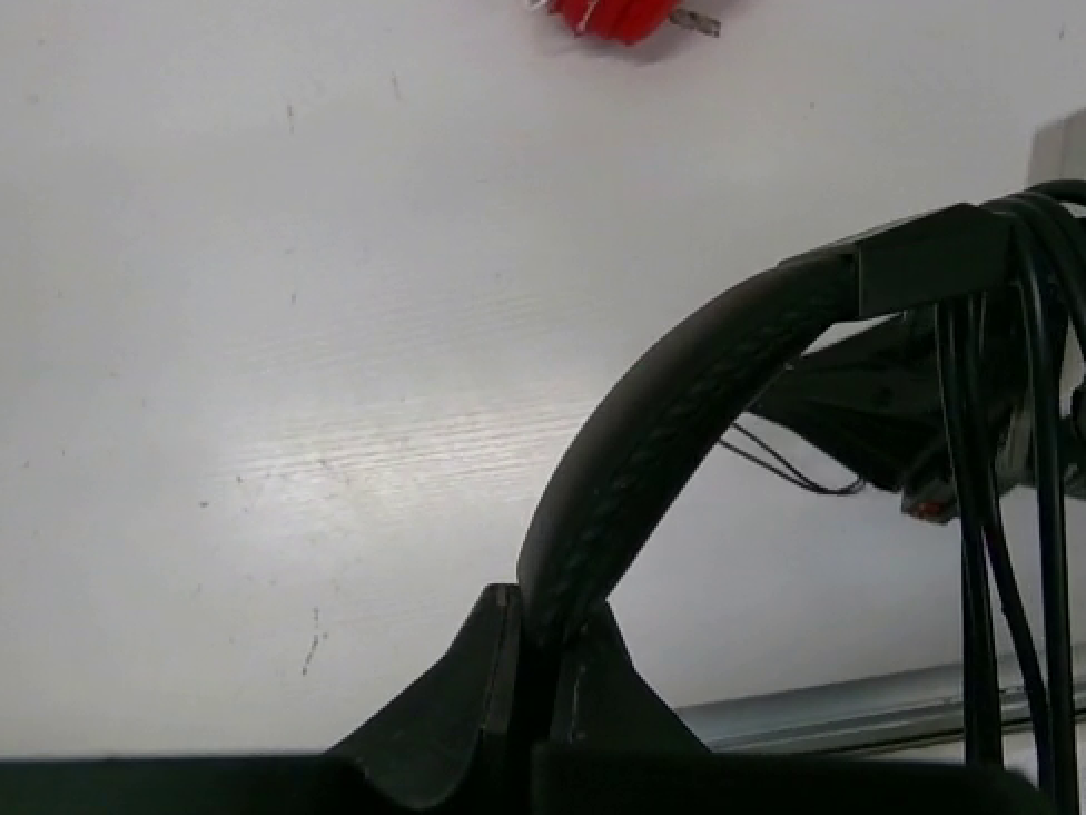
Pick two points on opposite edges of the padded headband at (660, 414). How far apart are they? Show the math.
Physical span: about 1.5 cm
Edge pixels: (619, 379), (707, 455)
Span in the image = sqrt((707 - 619)^2 + (455 - 379)^2) = 116 px
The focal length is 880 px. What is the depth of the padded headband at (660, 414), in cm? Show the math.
Depth = focal length * physical span / span in the image = 880 * 1.5 / 116 = 11.4 cm
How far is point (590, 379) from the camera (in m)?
0.502
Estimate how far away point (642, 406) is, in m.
0.112
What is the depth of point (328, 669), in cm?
51.3
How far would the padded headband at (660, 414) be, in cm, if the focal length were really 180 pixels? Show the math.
Depth = focal length * physical span / span in the image = 180 * 1.5 / 116 = 2.3 cm
